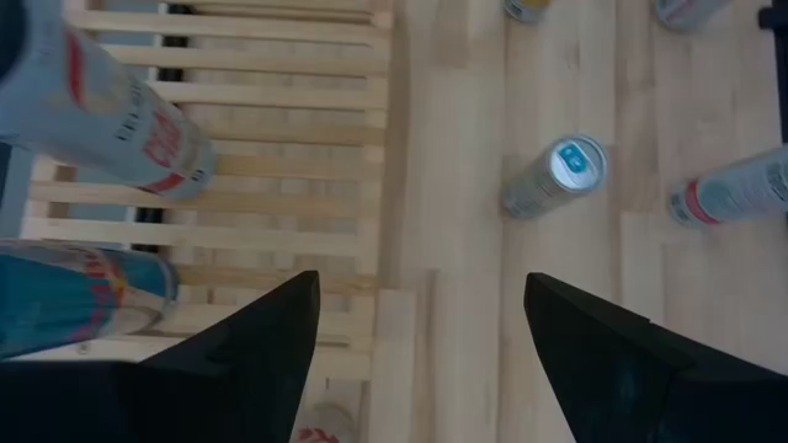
Would the gripper still be short of the silver Diet Coke can at x=743, y=191 after advancing 540mm in the direction it points? Answer in JSON.
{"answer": false}

How far is the silver Diet Coke can at x=743, y=191 laterally from where the fingertips are (mm)? A rough figure will do. Answer in JSON. Use signs: + is right.
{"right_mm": 308}

